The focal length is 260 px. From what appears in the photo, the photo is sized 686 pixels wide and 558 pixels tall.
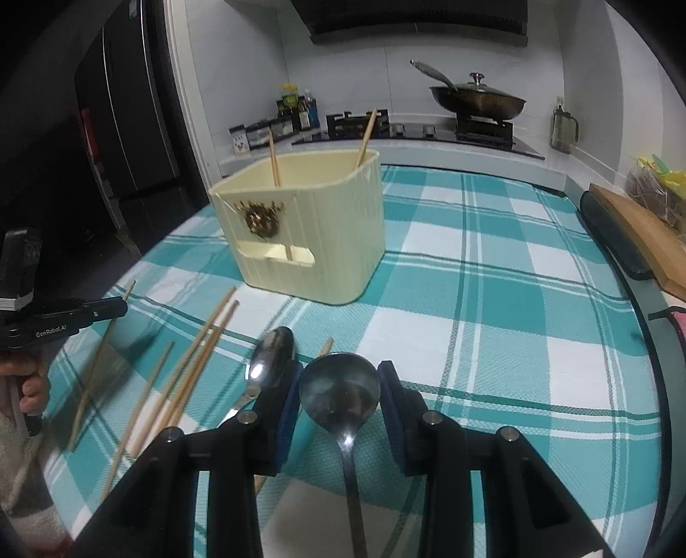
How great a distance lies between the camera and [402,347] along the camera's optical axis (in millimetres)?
218

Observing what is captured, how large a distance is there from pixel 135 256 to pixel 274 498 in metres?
2.136

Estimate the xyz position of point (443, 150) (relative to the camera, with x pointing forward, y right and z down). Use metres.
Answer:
(0.501, 0.240, -0.332)

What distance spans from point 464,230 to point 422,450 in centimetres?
34.4

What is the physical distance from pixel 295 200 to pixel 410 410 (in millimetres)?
172

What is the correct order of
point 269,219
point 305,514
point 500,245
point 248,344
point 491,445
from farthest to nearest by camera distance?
point 500,245, point 248,344, point 269,219, point 305,514, point 491,445

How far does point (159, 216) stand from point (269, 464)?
1319 millimetres

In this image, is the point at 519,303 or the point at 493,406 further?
the point at 519,303

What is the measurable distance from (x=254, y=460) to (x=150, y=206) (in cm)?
135.8

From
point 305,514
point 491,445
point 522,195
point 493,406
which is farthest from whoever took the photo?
point 522,195

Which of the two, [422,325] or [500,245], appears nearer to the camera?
[422,325]

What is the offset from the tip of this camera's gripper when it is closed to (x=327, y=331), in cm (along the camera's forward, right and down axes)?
(11.5, -1.1, -0.4)

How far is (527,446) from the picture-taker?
53 millimetres

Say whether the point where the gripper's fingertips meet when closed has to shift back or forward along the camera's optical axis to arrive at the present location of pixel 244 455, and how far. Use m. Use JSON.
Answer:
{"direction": "back", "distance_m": 0.071}

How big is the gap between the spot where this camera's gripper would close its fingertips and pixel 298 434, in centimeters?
8.3

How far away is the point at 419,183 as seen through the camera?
482 millimetres

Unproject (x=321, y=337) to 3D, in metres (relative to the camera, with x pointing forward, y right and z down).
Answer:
(0.239, -0.016, 0.037)

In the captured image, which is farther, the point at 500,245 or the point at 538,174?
the point at 538,174

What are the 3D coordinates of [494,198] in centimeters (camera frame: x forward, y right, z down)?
(41.3, 29.5, -18.6)

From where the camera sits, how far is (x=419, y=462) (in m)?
0.062

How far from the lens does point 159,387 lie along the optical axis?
212 mm

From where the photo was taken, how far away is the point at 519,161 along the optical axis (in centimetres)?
43.7

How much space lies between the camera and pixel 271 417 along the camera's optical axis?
3.00 inches

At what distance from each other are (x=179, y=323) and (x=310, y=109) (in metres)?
1.109

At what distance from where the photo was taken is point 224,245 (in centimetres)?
39.9

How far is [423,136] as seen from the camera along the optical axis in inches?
23.63

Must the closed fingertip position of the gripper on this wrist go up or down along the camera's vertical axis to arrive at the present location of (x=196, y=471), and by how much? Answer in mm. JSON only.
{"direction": "down", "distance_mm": 19}
